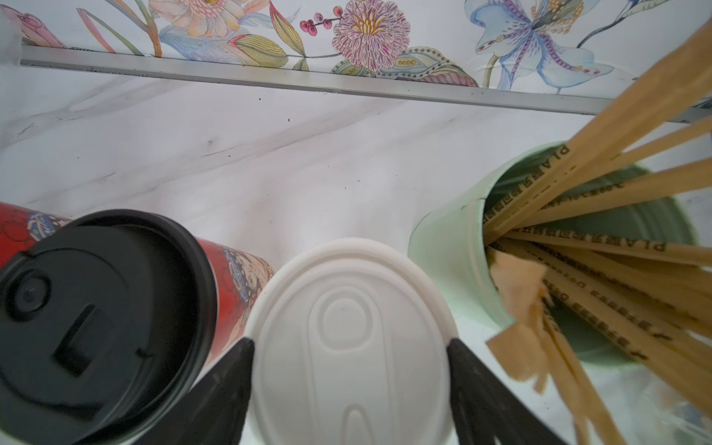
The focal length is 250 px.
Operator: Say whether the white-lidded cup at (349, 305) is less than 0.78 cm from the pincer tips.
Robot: no
